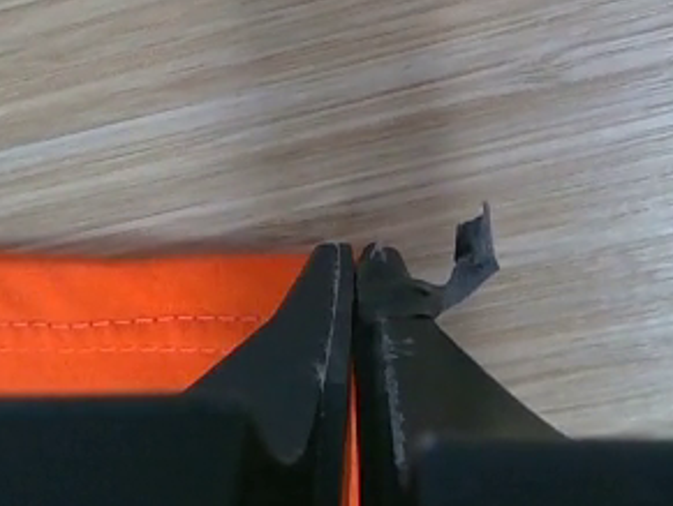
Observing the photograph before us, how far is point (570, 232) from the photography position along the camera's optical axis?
0.484 feet

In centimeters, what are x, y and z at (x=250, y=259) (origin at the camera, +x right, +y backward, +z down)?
(-1.4, -15.6, 0.1)

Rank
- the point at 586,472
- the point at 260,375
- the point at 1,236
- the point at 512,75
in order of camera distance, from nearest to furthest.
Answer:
the point at 586,472, the point at 260,375, the point at 512,75, the point at 1,236

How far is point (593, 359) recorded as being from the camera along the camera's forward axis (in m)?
0.154

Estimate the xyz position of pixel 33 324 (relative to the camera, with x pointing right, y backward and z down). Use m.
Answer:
(-0.053, -0.163, 0.012)

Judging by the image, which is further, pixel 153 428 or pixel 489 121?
pixel 489 121

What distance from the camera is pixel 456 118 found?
0.473 feet

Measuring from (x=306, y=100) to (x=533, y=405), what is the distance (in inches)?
2.57

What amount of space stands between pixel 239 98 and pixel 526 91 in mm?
47

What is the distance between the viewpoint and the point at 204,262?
15.7 cm

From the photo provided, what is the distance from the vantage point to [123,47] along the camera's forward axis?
0.148 m

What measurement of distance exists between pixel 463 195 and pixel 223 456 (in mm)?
115

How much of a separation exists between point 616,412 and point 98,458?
0.137 metres

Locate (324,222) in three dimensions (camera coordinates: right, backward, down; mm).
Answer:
(-2, -153, -5)

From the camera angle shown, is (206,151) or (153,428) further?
(206,151)

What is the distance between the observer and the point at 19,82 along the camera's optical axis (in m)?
0.152

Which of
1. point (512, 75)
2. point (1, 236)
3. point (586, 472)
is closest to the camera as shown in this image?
point (586, 472)

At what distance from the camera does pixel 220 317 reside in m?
0.159

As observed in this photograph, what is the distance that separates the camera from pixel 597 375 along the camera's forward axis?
0.509 ft

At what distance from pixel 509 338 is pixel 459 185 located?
28mm

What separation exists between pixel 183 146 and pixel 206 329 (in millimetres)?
32

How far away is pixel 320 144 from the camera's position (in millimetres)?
149
